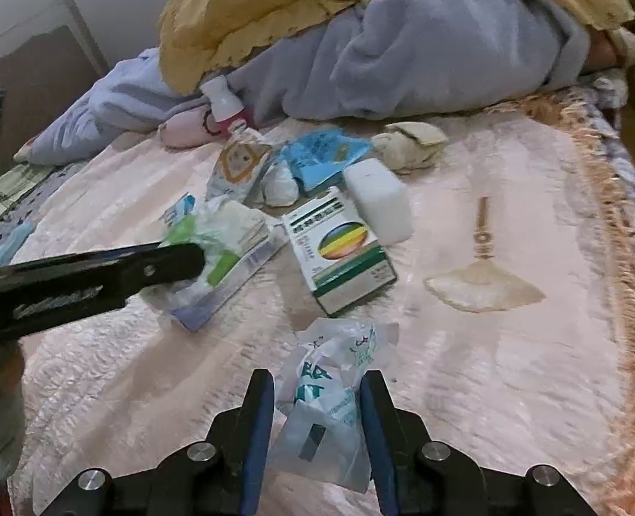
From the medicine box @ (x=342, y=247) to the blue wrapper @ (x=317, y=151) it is 17.0 cm.
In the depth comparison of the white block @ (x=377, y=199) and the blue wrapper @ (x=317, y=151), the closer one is the white block.
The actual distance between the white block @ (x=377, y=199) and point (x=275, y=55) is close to 28.9 cm.
